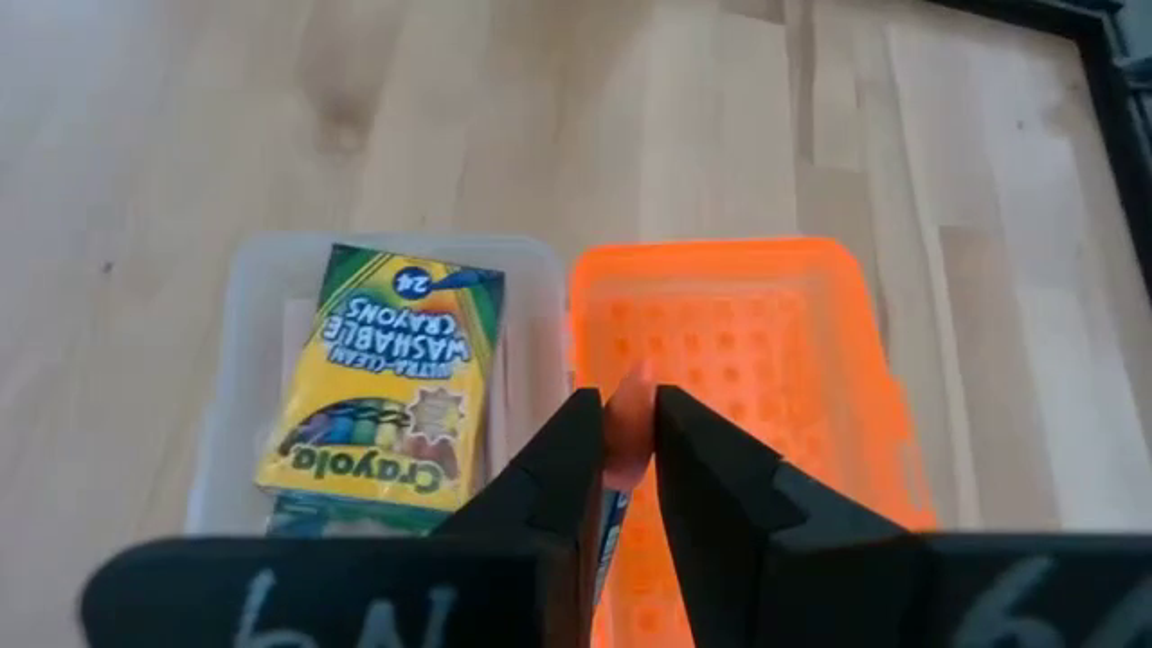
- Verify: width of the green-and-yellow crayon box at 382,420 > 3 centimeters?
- Yep
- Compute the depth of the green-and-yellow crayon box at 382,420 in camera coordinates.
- About 208 millimeters
